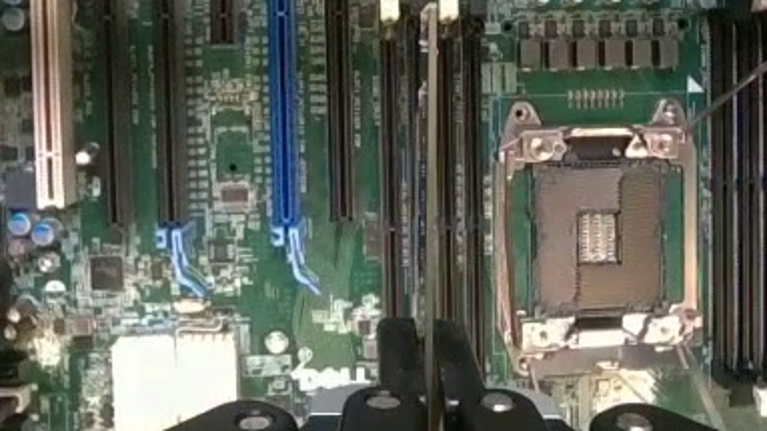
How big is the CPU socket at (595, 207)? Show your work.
Real size ~ 8.3 cm
Edges: (594, 126), (598, 349)
Size in the image = sqrt((598 - 594)**2 + (349 - 126)**2) = 223 px
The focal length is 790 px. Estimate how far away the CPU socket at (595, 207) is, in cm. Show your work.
Depth = focal length * real size / size in the image = 790 * 8.3 / 223 = 29.4 cm
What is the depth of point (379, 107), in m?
0.288
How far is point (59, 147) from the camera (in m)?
0.270
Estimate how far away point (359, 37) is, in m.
0.288
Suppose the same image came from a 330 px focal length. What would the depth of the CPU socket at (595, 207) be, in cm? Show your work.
Depth = focal length * real size / size in the image = 330 * 8.3 / 223 = 12.3 cm
